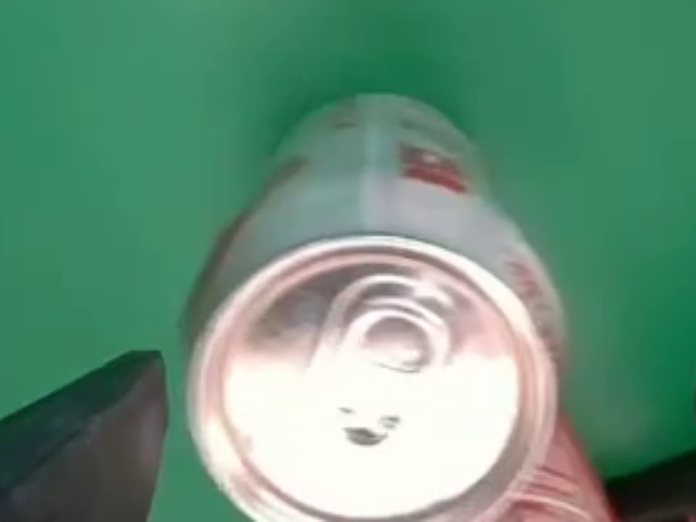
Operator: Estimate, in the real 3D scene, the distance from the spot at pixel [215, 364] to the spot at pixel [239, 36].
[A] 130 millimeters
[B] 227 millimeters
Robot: A
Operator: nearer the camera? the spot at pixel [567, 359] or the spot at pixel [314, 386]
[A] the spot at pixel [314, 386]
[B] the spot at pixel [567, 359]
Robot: A
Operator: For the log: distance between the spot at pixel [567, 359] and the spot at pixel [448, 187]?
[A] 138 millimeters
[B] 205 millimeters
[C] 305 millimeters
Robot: A
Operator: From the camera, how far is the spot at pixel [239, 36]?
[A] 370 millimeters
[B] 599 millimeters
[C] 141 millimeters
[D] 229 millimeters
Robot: D
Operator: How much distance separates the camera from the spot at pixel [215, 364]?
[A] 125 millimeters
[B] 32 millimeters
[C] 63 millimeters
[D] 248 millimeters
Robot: A
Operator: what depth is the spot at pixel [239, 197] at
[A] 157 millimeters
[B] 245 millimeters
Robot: B
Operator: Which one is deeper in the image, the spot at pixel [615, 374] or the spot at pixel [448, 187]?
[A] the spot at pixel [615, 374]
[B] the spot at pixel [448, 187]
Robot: A
